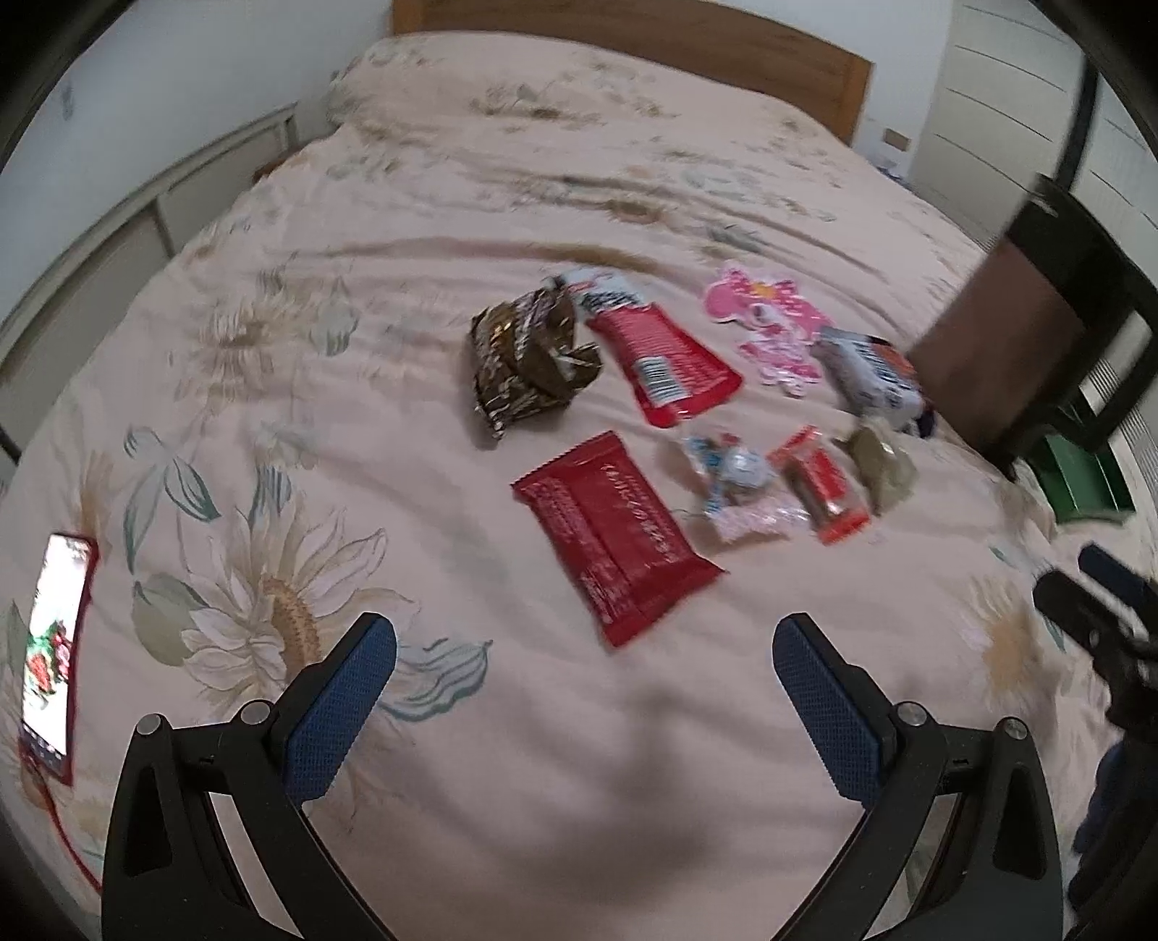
<question>Which is safer from a crop that removes the top part of the photo, the flat red packet near (616, 533) or the long red pouch?</question>
<answer>the flat red packet</answer>
<question>Discarding the one that sits lower in the picture, which of the long red pouch or the flat red packet near (616, 533) is kept?</question>
<answer>the long red pouch</answer>
